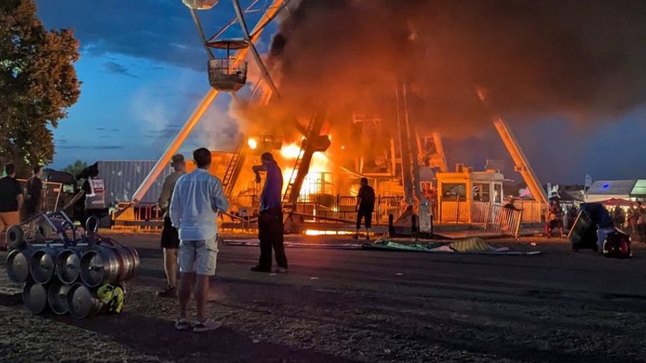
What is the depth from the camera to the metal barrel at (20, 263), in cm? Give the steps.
Opposite edges: (19, 248), (19, 284)
Real size across the view ≈ 31.3 cm
Size in pixels = 284 − 248 = 36 px
Focal length ≈ 720 px
Depth = focal length × real size / size in pixels = 720 × 31.3 / 36 = 626.0 cm
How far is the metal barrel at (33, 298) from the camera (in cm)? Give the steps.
Opposite edges: (35, 283), (35, 314)
Real size across the view ≈ 26.3 cm
Size in pixels = 314 − 283 = 31 px
Depth = focal length × real size / size in pixels = 720 × 26.3 / 31 = 610.8 cm
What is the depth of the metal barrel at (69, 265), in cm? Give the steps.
Opposite edges: (71, 246), (68, 284)
Real size across the view ≈ 31.6 cm
Size in pixels = √((71 − 68)² + (284 − 246)²) = 38 px
Depth = focal length × real size / size in pixels = 720 × 31.6 / 38 = 598.7 cm
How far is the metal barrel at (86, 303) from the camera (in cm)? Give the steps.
Opposite edges: (81, 284), (81, 318)
Real size across the view ≈ 27.5 cm
Size in pixels = 318 − 284 = 34 px
Depth = focal length × real size / size in pixels = 720 × 27.5 / 34 = 582.4 cm
